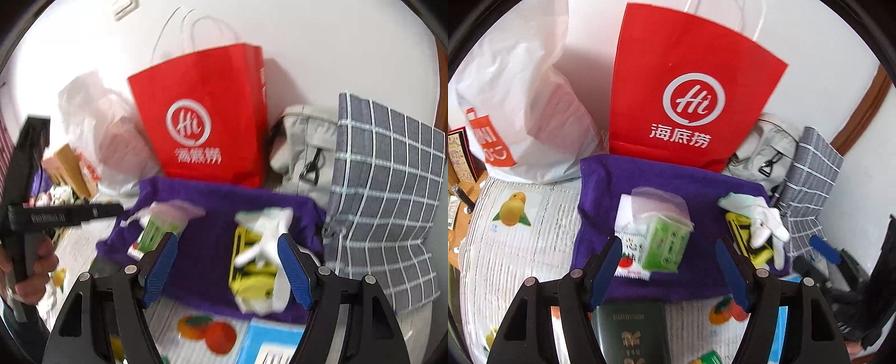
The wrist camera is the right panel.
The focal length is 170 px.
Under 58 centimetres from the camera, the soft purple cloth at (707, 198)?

yes

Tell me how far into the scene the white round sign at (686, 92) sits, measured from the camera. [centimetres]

It's roughly 19.6 centimetres from the lens.

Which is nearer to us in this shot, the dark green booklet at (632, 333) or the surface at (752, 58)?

The dark green booklet at (632, 333) is nearer.

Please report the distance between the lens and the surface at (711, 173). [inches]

I'd say 12.2 inches.

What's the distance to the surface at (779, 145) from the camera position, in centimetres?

I'd say 28.7 centimetres.

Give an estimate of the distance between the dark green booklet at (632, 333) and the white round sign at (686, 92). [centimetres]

It's about 28.4 centimetres.

